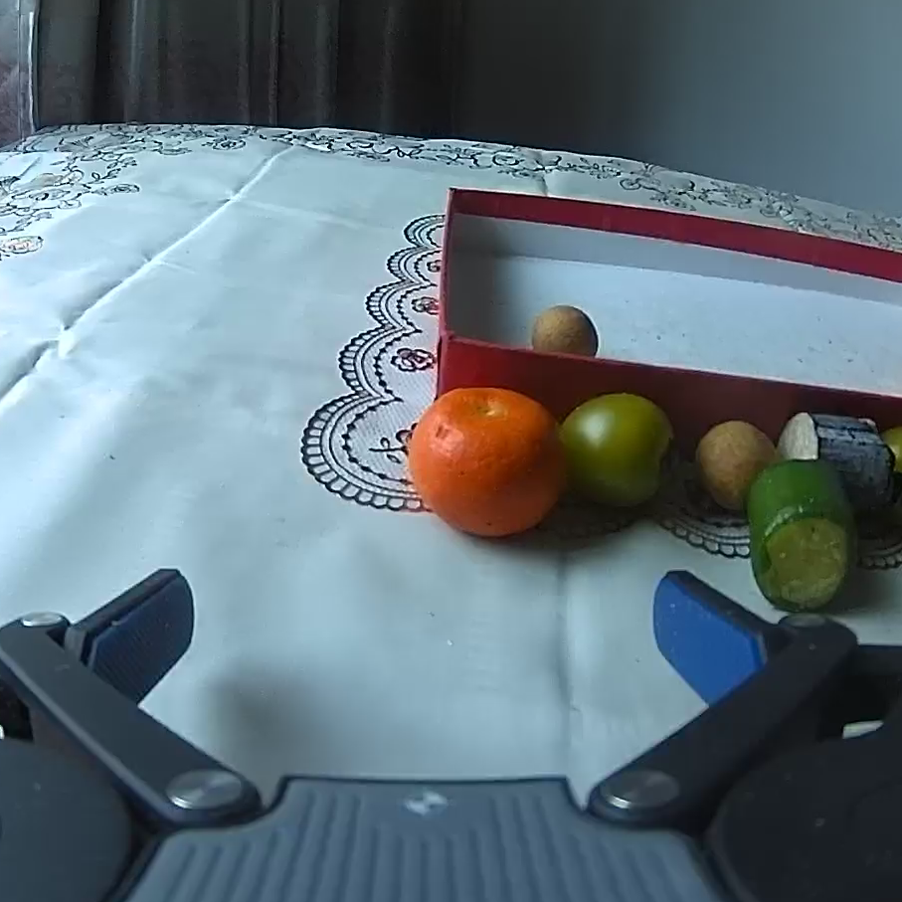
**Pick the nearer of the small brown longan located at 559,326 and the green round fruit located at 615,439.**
The green round fruit

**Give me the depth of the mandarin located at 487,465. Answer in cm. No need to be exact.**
About 19 centimetres

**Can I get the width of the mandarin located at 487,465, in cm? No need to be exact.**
About 4 centimetres

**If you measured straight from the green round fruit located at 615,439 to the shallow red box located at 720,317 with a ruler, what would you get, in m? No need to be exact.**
About 0.18 metres

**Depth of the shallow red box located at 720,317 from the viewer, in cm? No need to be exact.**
About 35 centimetres

